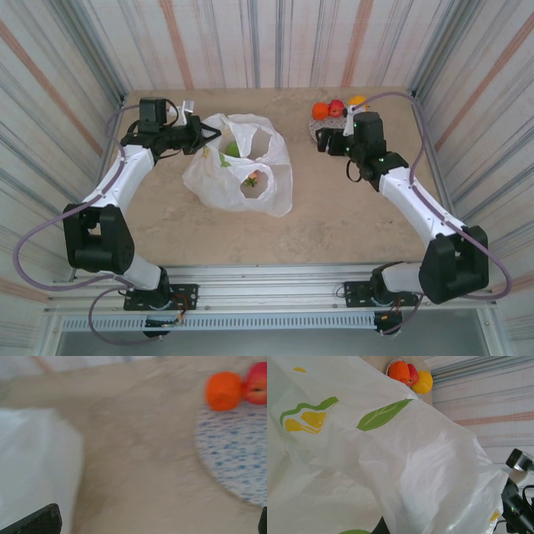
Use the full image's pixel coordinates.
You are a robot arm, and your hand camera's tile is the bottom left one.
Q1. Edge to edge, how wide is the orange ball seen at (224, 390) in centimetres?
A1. 5.5 centimetres.

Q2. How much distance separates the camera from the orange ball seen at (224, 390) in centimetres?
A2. 31.0 centimetres.

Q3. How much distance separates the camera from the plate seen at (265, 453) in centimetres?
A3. 29.6 centimetres.

